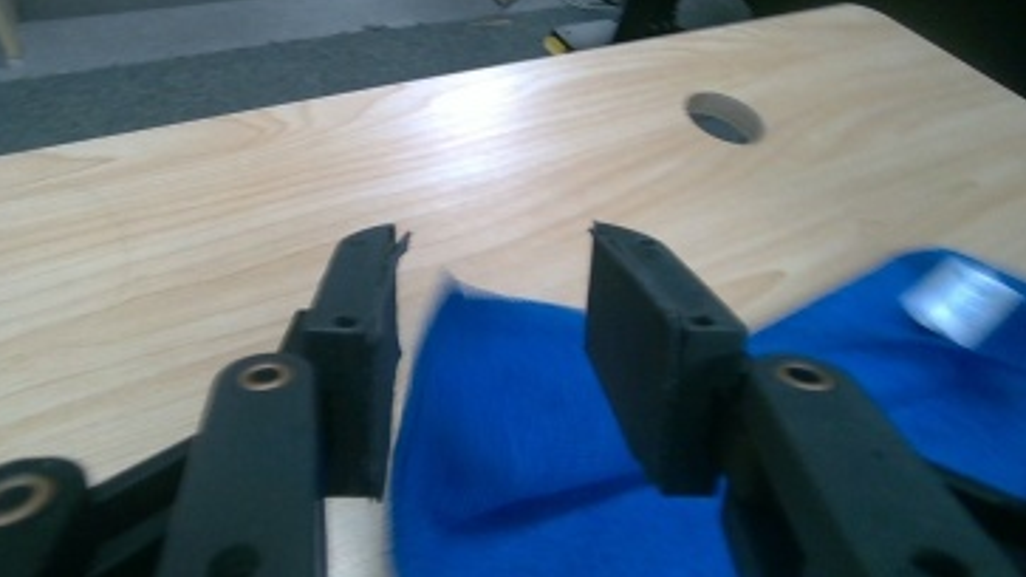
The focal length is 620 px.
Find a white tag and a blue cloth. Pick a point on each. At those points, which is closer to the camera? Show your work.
White tag: at (959, 304), depth ≈ 27.0 cm
Blue cloth: at (527, 502), depth ≈ 20.4 cm
Compare the depths: 20.4 < 27.0
Closer: blue cloth
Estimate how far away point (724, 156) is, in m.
0.345
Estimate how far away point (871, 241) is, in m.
0.316
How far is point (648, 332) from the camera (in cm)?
8.0
